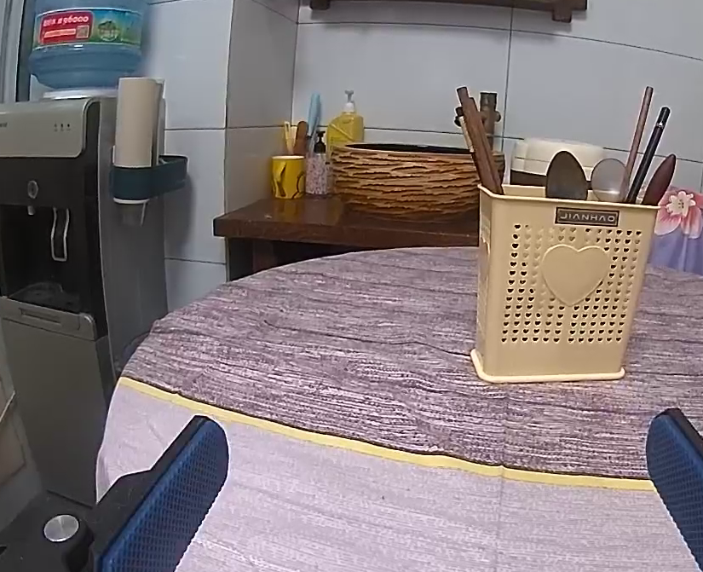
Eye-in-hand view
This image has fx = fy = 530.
**Question:** How much farther into the scene does the spot at (162, 267) lie than the spot at (397, 189)? (Unit: centimetres) Roughly is fine.
**Answer:** 18 cm

**Question:** What is the depth value of the spot at (102, 429)? (Unit: centimetres) Roughly is fine.
**Answer:** 101 cm

**Question:** Need the closer of the spot at (590, 165) and the spot at (335, 385) to the camera.
**Answer:** the spot at (335, 385)

**Question:** How far apart, point to point, are the spot at (335, 385) and the spot at (162, 267)? (Unit: centimetres) Roughly is fine.
**Answer:** 89 cm

**Question:** What is the depth value of the spot at (336, 246)? (Unit: centimetres) Roughly is fine.
**Answer:** 103 cm

